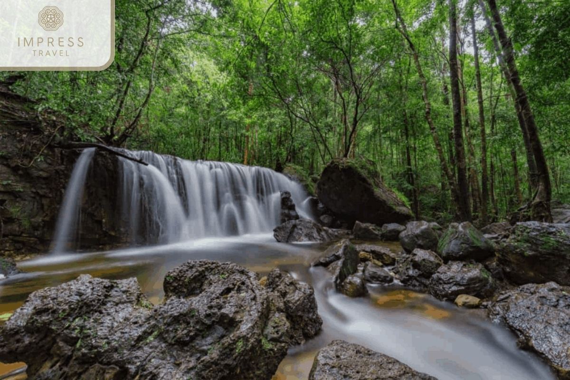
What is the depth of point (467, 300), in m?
3.184
